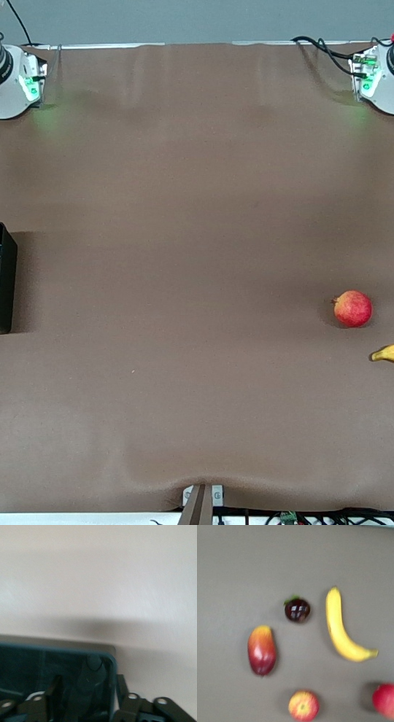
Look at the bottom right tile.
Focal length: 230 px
How wide is the red-and-yellow mango located at x=262, y=649 from the gripper's point of view, in centimetres? Leave out the unit.
Answer:
6.8
Looking at the picture, what's the actual width of the small dark fruit located at x=297, y=610, in centimetres? Leave out the unit.
Answer:
5.8
What is the distance between the camera and the pinkish-red round fruit located at x=390, y=701, in centimetres? Leave out the unit.
Answer:
48.3
